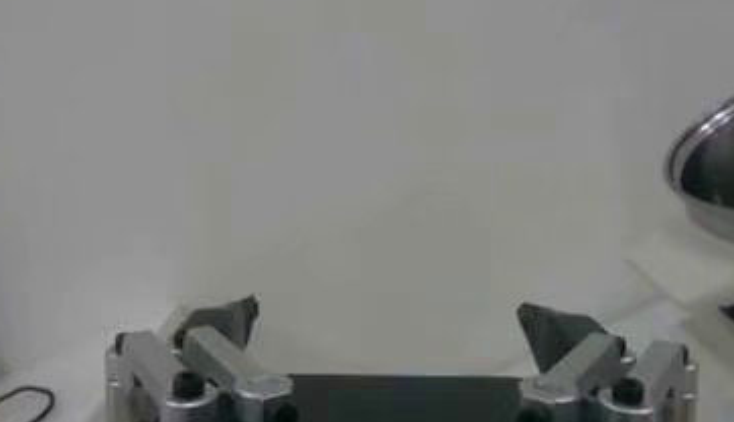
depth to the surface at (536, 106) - 0.655 m
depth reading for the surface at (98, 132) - 0.679 m
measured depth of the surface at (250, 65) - 0.654 m
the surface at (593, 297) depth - 0.705 m
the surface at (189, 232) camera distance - 0.702 m
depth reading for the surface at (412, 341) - 0.724 m
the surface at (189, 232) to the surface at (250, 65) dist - 0.186 m
